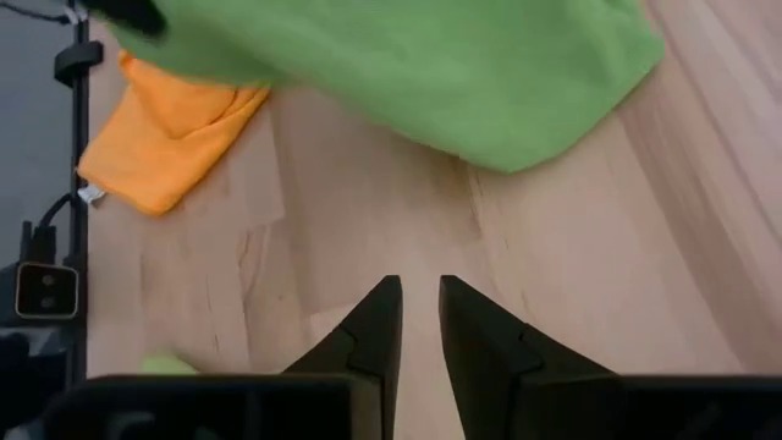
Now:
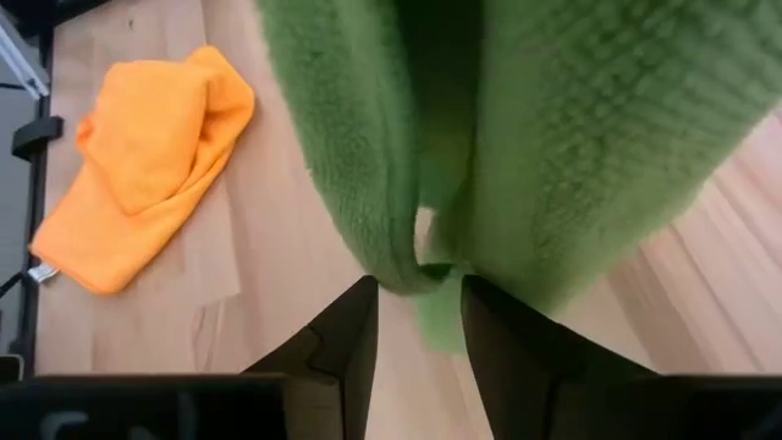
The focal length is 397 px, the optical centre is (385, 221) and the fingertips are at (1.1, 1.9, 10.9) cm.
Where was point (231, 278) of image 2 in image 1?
[276, 203]
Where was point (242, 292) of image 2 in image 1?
[286, 217]
